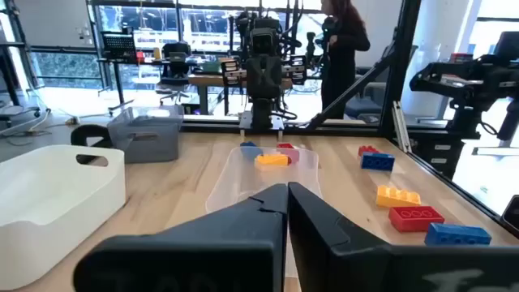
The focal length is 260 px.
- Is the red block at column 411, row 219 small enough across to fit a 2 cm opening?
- No.
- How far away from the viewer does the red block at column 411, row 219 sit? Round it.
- 37 cm.
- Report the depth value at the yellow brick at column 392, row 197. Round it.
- 43 cm.
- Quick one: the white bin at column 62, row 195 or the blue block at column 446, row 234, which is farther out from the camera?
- The white bin.
